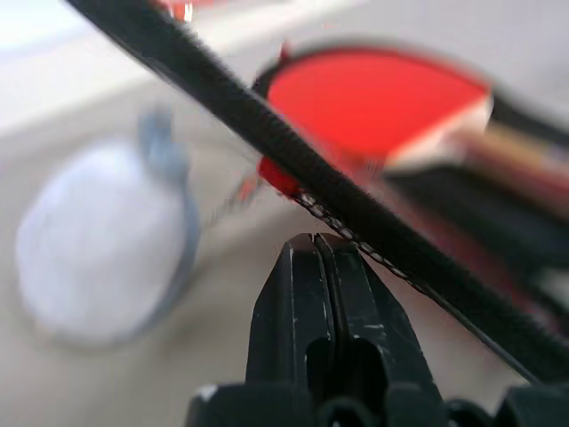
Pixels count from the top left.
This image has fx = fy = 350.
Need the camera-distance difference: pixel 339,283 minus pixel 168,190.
-6.1 cm
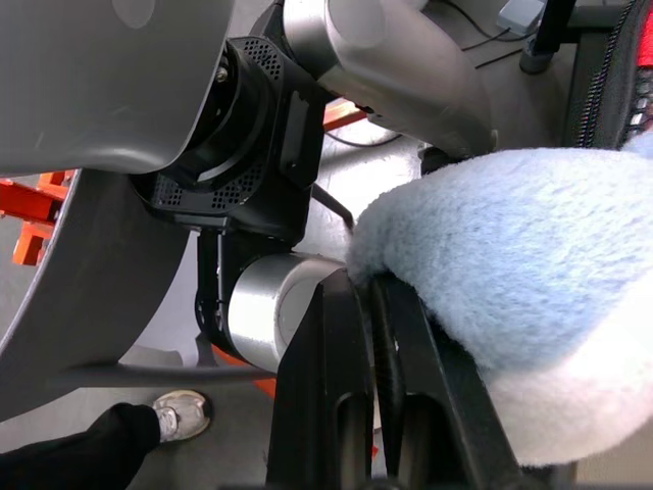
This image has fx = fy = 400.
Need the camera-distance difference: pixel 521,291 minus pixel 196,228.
-21.9 cm
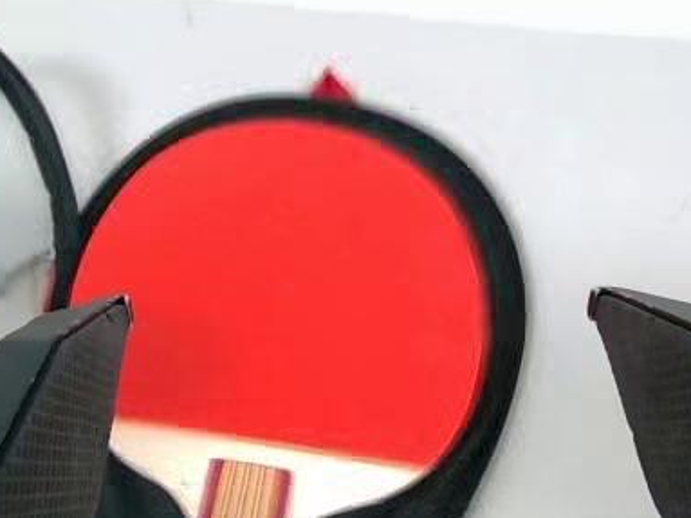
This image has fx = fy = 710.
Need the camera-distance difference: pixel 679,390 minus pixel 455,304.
-18.1 cm
